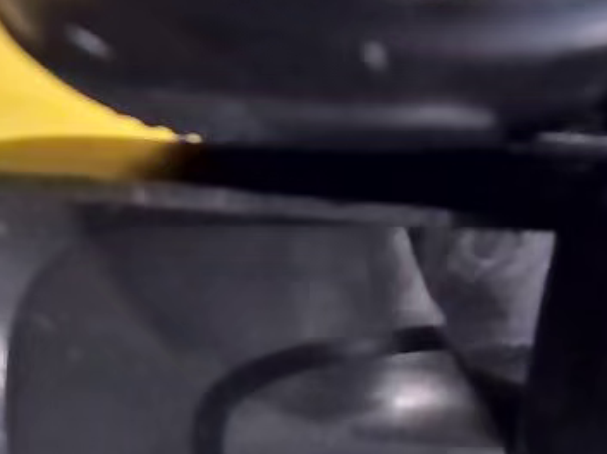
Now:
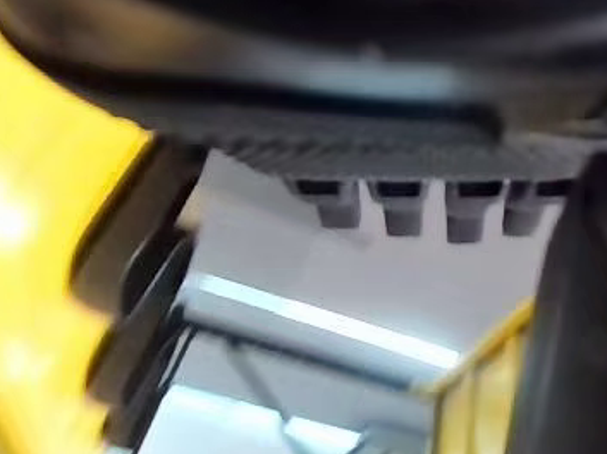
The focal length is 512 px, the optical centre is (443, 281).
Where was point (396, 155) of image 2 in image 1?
moved
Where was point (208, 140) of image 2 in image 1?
on the gripper
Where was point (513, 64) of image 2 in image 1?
on the gripper
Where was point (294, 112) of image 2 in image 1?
on the gripper
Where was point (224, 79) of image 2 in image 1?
on the gripper
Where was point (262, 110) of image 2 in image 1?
on the gripper
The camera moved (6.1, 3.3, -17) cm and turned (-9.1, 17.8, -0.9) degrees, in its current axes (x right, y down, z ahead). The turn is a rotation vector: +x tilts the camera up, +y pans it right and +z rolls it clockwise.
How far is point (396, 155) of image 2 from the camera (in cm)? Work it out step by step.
In image 1: it moved, so can't triangulate
Depth ≈ 6.7 cm
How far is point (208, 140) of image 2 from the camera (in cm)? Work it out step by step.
In image 1: it moves with the camera, so can't triangulate
Depth ≈ 6.3 cm
